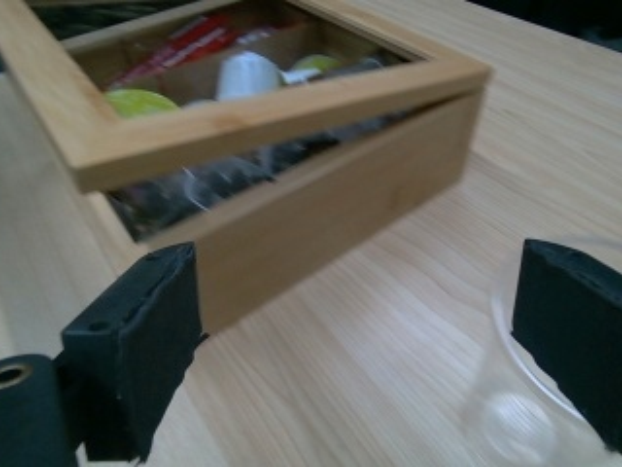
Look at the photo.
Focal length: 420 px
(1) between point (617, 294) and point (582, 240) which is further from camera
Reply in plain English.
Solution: Point (582, 240) sits farther back.
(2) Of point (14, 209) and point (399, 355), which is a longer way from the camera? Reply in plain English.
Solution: Point (14, 209) sits farther back.
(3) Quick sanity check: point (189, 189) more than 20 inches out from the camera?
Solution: nope
